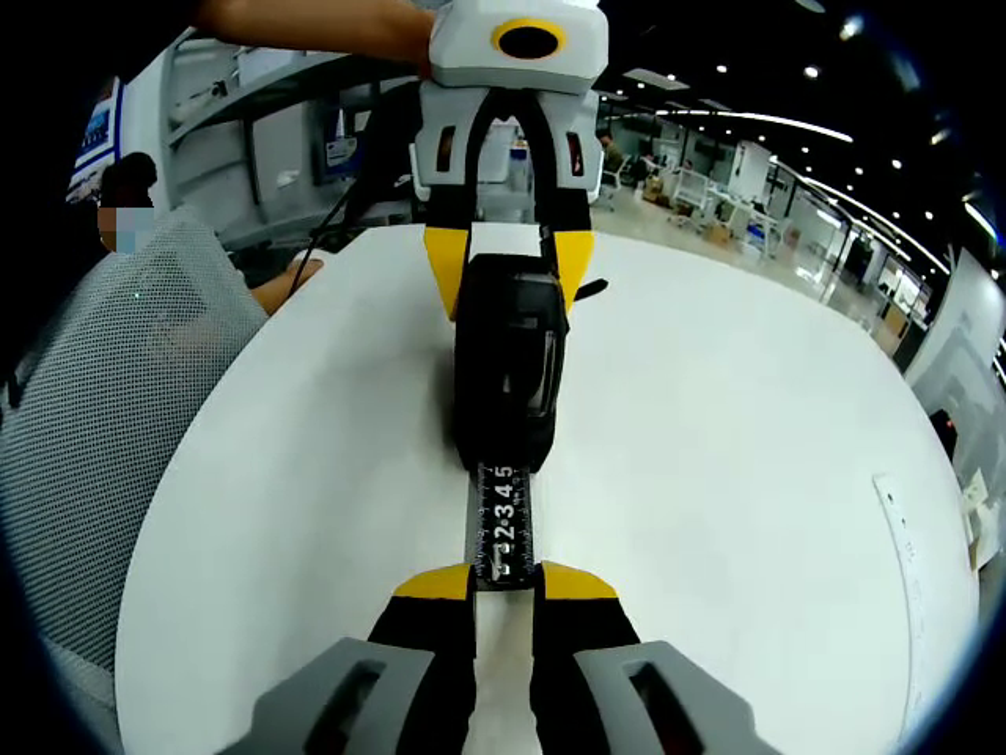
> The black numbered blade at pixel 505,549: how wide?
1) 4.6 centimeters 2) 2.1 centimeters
2
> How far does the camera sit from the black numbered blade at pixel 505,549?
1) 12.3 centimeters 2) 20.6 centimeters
1
